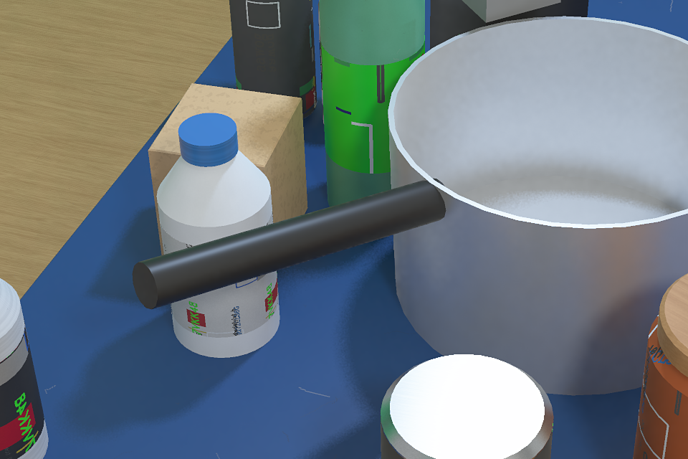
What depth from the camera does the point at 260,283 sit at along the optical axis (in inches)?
32.67

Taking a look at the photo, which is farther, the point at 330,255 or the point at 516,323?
the point at 330,255

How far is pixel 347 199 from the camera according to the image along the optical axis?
931 millimetres

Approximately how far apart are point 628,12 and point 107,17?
5.007 ft

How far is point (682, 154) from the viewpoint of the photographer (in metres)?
0.913

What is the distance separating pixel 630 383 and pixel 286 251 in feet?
0.706

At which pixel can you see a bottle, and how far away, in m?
(211, 211), 0.792 m

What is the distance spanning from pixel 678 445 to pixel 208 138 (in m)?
0.278

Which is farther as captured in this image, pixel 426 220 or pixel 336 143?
pixel 336 143

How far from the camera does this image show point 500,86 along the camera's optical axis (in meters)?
0.921

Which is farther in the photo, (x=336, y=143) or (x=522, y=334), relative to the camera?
(x=336, y=143)

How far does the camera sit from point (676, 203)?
93.4 cm

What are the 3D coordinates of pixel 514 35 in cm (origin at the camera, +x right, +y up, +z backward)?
(9.9, 11.3, -90.3)

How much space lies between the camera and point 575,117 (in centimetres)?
93.9

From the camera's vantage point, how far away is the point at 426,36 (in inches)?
43.66

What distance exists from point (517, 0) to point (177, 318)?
270 millimetres

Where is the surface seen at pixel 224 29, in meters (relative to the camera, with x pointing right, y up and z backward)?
(-0.192, 0.322, -2.482)

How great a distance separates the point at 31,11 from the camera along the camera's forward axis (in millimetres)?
2544
